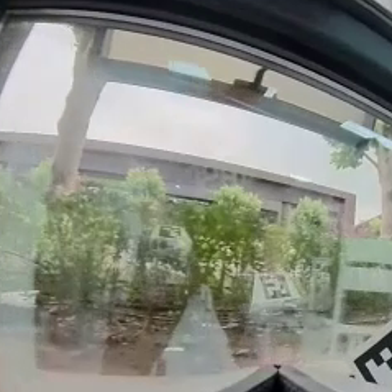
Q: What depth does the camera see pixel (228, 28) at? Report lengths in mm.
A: ~307 mm
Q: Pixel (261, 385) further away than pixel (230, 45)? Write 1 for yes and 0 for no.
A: 0
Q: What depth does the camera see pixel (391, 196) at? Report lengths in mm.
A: ~350 mm
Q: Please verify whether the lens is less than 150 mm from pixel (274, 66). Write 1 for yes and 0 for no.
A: 0
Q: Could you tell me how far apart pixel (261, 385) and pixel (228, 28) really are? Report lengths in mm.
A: ~373 mm
